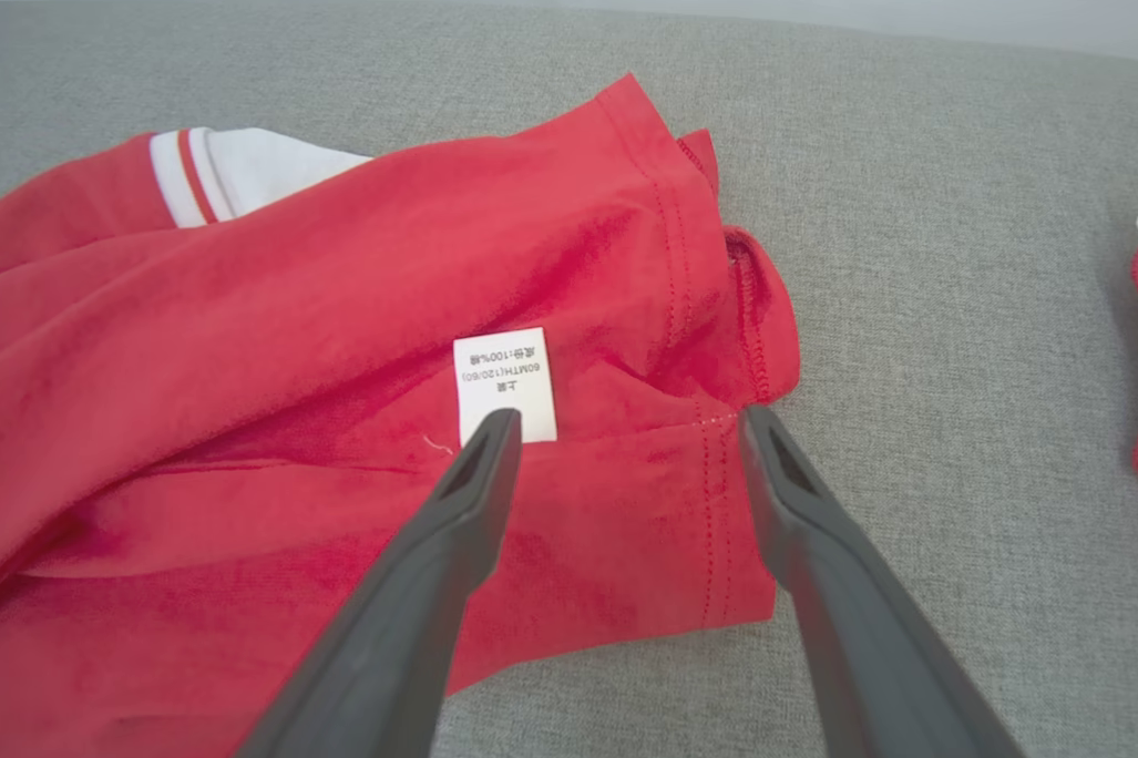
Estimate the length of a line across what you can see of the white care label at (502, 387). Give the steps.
True size: about 2.6 cm
Edge pixels: (458, 391), (551, 383)
Size in pixels = sqrt((551 - 458)^2 + (391 - 383)^2) = 93 px
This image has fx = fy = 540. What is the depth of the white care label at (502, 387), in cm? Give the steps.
Distance = focal length * true size / size in pixels = 540 * 2.6 / 93 = 15.1 cm
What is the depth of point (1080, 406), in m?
0.18
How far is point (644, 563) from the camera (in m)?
0.14
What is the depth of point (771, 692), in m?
0.15
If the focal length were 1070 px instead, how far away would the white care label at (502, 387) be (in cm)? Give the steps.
Distance = focal length * true size / size in pixels = 1070 * 2.6 / 93 = 29.9 cm
